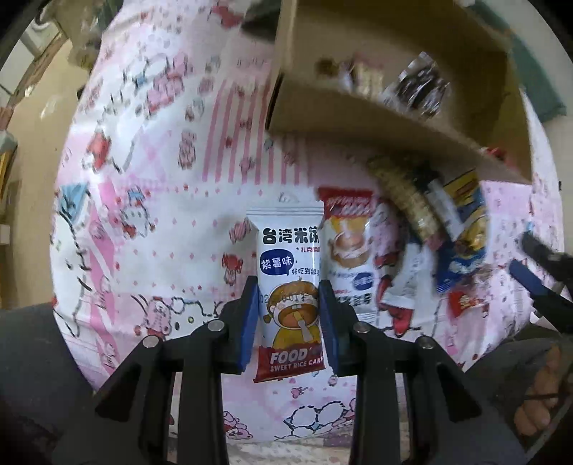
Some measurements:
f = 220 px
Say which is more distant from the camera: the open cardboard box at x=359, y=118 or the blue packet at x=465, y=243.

The blue packet.

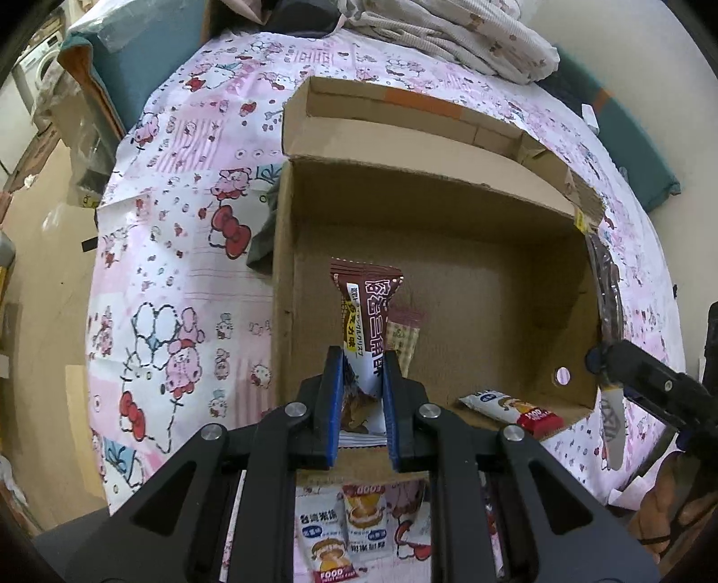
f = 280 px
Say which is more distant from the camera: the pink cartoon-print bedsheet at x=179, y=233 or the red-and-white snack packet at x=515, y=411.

The pink cartoon-print bedsheet.

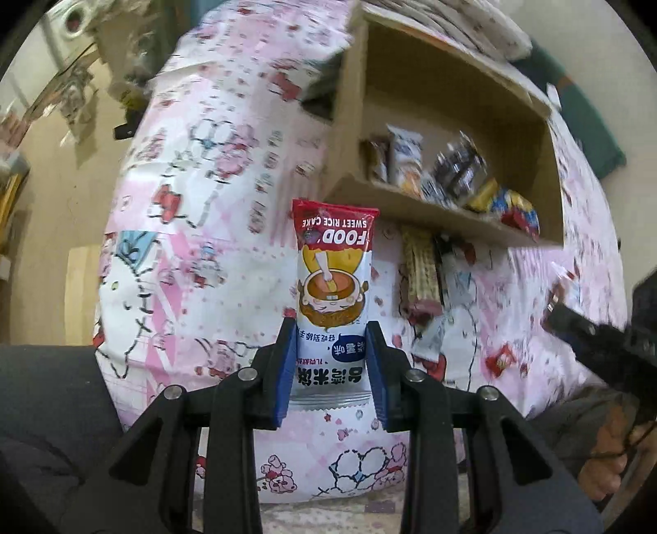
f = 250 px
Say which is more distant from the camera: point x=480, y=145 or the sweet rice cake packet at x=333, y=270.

Point x=480, y=145.

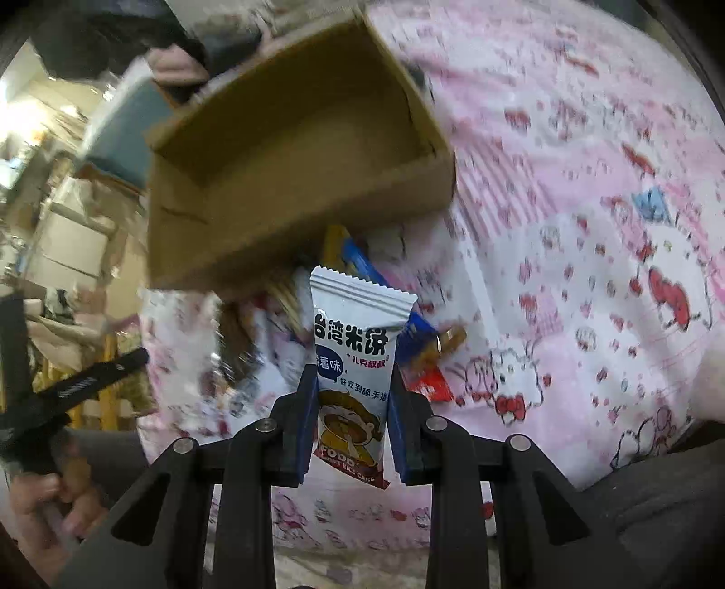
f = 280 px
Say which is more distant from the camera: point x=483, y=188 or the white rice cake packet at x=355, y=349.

Point x=483, y=188.

